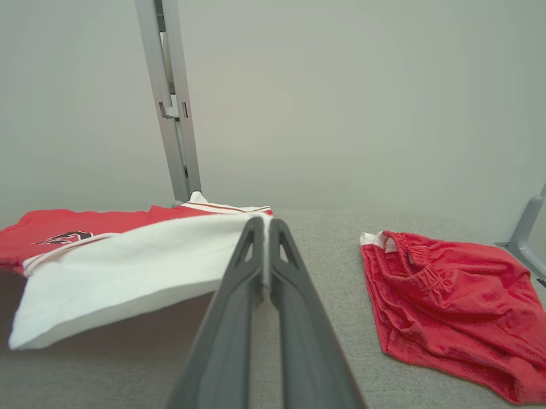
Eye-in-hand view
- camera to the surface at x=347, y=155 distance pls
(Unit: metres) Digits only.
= 0.729
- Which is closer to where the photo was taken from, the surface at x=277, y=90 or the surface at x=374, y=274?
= surface at x=374, y=274
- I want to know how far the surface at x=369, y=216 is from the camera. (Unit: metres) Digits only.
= 0.465
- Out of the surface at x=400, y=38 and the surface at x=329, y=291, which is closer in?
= surface at x=329, y=291
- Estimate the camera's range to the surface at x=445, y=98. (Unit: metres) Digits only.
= 0.673
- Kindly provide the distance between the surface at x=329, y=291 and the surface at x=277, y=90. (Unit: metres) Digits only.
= 0.497
